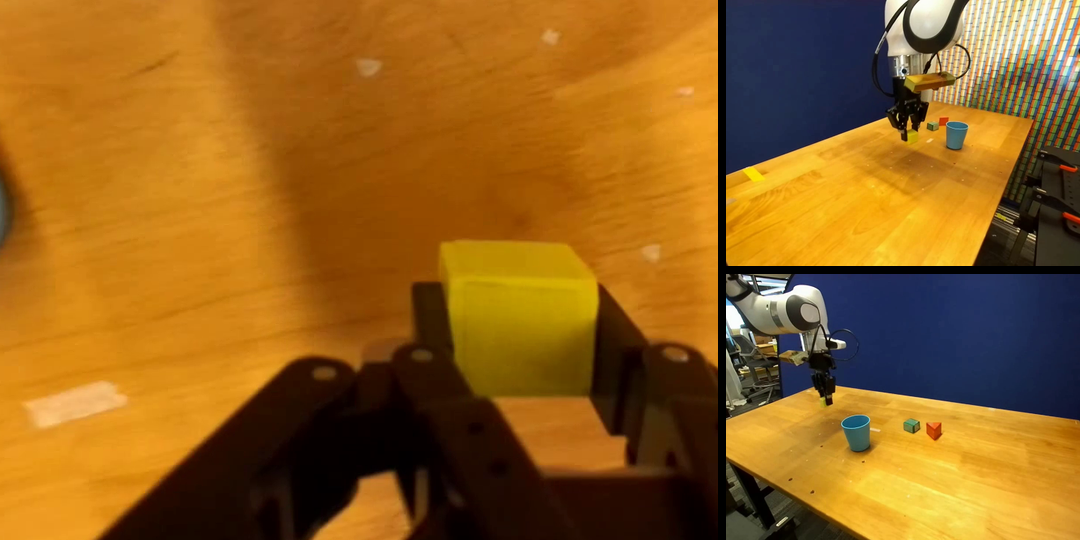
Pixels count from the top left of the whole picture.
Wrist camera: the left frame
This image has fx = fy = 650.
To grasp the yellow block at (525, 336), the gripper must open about 1.4 in.
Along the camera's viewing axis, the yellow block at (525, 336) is 5.9 in out.
